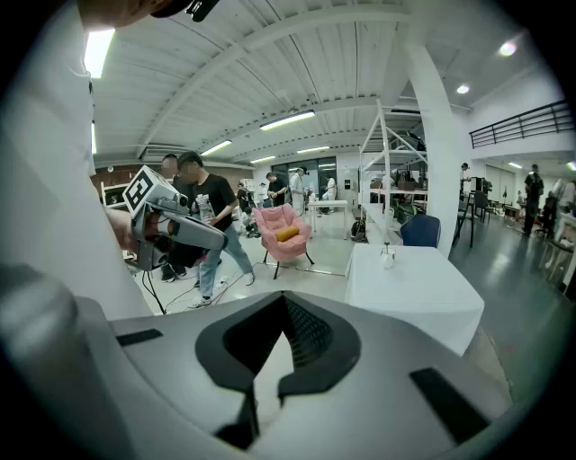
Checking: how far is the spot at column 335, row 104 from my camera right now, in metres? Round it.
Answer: 2.16
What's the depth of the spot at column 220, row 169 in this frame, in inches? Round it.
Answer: 208
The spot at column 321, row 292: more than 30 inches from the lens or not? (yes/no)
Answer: yes
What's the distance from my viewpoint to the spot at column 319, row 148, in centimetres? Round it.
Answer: 468
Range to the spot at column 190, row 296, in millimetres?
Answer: 1417
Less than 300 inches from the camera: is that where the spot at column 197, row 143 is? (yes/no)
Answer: yes
